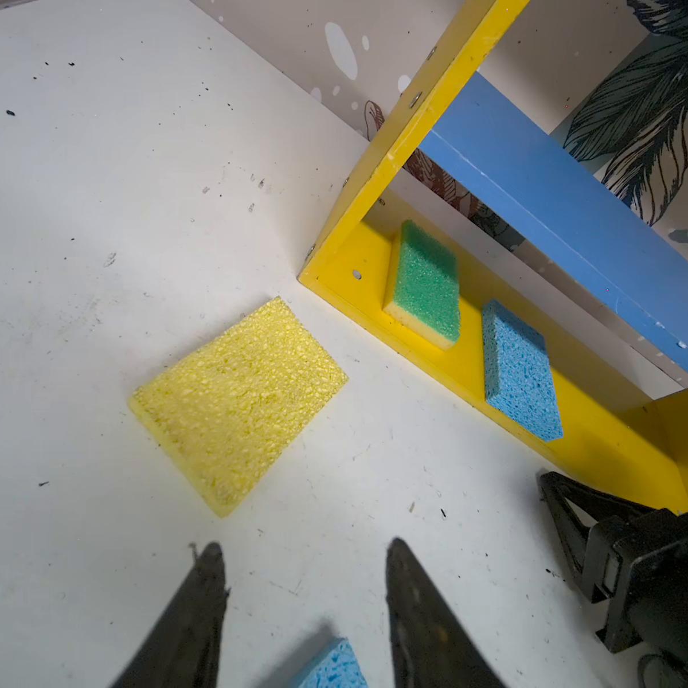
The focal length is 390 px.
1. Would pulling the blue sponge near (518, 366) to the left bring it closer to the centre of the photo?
yes
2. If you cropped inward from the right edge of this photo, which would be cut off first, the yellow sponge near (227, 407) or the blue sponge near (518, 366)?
the blue sponge
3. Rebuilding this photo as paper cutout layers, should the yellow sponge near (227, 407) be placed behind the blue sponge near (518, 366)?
no
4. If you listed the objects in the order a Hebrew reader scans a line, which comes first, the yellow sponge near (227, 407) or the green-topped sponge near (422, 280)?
the green-topped sponge
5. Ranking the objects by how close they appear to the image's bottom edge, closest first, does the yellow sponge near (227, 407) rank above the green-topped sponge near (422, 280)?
yes
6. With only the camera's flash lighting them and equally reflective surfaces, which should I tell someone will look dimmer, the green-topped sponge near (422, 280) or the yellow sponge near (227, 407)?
the green-topped sponge
